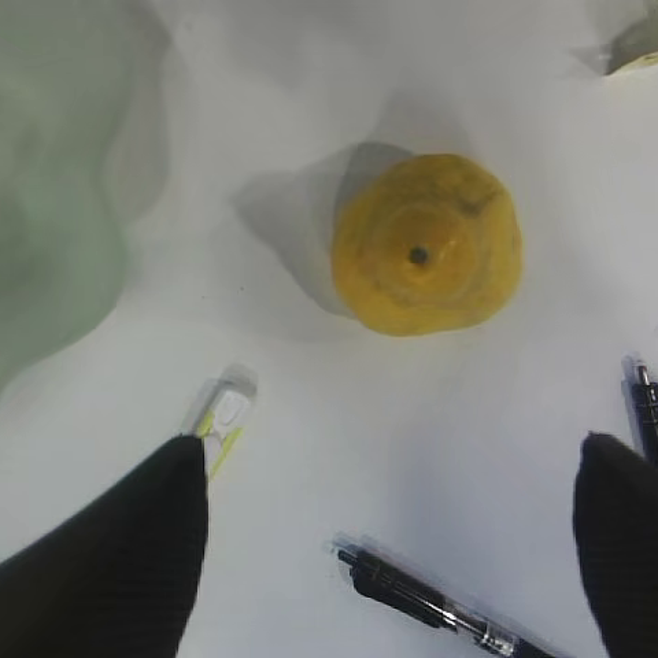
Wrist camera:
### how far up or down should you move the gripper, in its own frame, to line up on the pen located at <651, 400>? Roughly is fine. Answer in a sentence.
The TCP, moving up or down in the gripper's frame to center on the pen located at <651, 400>, needs to go 3 in down.

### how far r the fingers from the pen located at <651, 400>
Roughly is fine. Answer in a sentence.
The pen located at <651, 400> sits 9 in from the gripper's fingertips.

